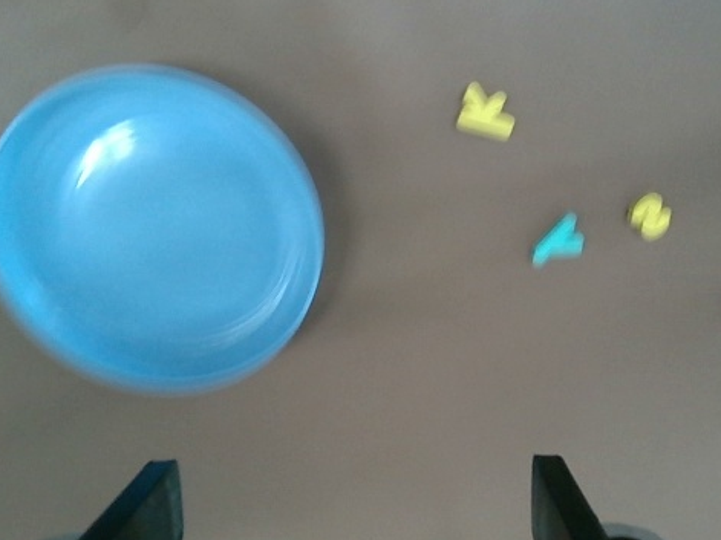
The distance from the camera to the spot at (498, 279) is 38.9 cm.
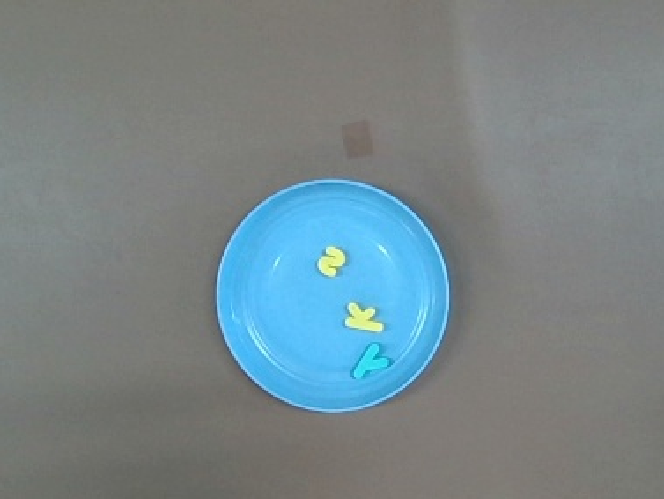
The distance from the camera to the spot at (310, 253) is 59.5 cm.
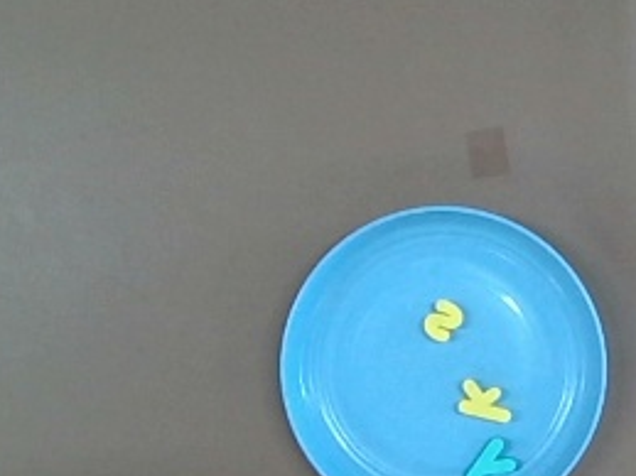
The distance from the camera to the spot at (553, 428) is 56.8 cm.
